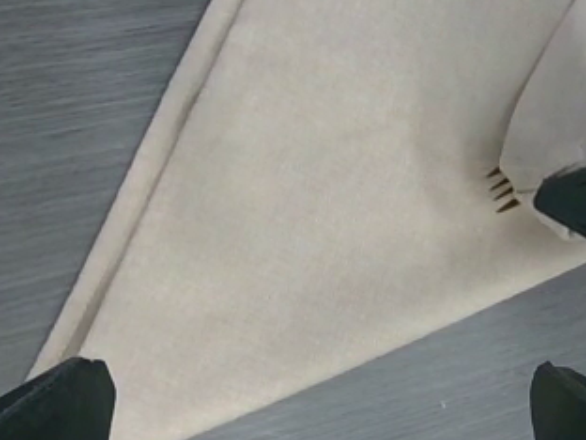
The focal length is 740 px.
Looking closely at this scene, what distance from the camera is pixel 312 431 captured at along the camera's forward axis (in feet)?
1.157

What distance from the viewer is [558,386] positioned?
12.7 cm

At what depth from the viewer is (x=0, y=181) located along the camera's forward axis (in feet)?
1.035

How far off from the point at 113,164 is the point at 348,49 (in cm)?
11.8

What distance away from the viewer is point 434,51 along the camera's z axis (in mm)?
356

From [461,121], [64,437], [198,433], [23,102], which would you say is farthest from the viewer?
[461,121]

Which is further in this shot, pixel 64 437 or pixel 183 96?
pixel 183 96

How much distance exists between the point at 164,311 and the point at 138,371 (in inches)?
1.15

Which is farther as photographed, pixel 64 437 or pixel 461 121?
pixel 461 121

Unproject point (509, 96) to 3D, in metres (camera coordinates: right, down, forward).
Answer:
(0.107, -0.060, 0.365)

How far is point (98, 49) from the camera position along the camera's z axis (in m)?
0.322

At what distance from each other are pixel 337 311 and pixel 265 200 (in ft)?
0.207

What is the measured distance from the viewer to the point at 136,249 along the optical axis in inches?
12.88

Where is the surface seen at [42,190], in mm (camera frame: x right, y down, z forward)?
(-105, -12, 319)

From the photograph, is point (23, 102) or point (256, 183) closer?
point (23, 102)

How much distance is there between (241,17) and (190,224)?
9.3cm

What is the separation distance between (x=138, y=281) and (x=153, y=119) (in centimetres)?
7.0

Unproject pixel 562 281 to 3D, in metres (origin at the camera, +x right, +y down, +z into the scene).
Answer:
(0.142, 0.032, 0.381)

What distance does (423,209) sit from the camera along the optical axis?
359mm

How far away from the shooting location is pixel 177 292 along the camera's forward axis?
1.089 feet

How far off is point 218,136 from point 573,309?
0.207 m

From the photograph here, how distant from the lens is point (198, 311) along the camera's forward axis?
0.334m

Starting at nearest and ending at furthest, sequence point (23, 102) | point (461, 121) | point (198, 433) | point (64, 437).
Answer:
point (64, 437) < point (23, 102) < point (198, 433) < point (461, 121)
